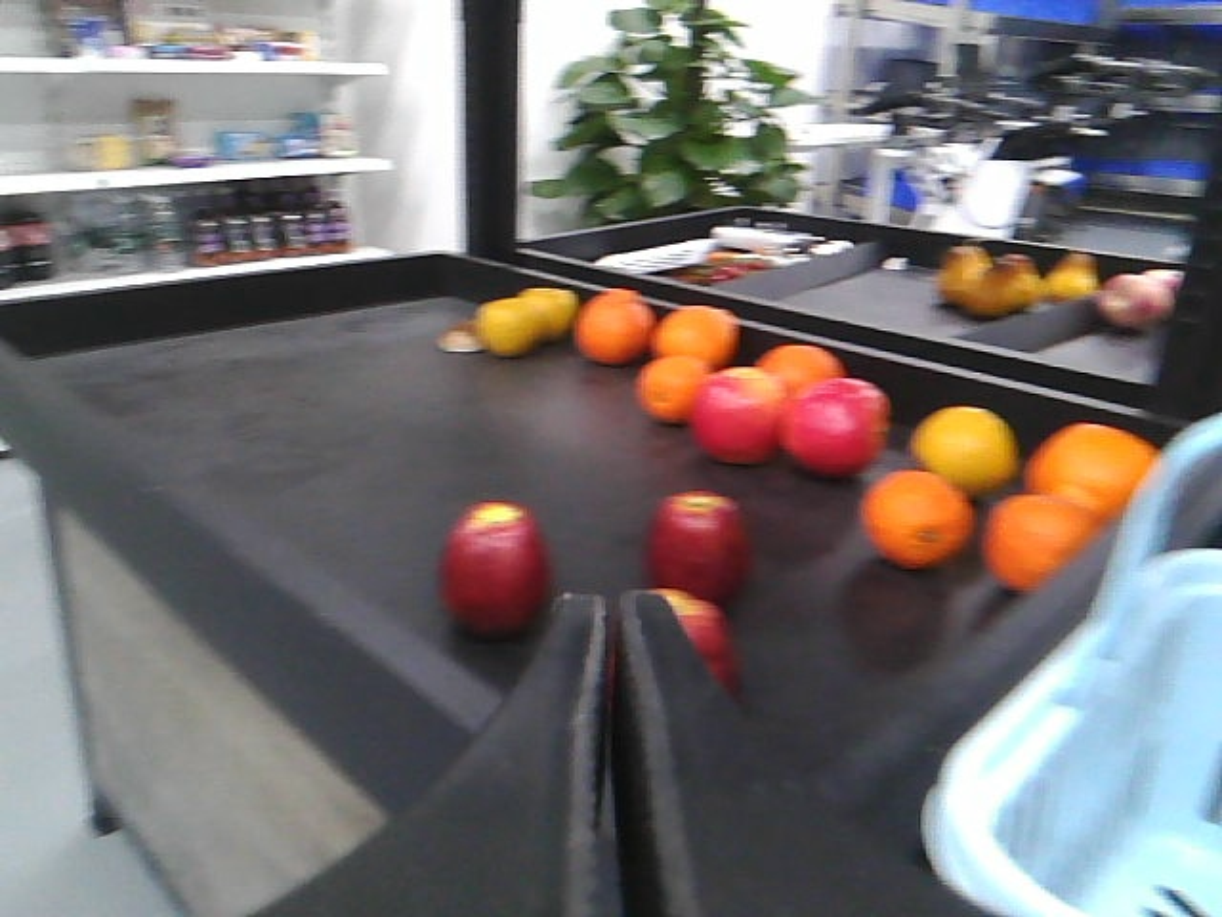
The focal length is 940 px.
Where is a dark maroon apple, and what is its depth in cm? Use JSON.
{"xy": [697, 533], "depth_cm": 61.4}
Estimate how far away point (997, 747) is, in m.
0.30
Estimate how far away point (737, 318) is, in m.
1.28
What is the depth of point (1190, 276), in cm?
82.4
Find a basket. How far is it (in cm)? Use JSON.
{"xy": [1075, 807], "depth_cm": 35.7}
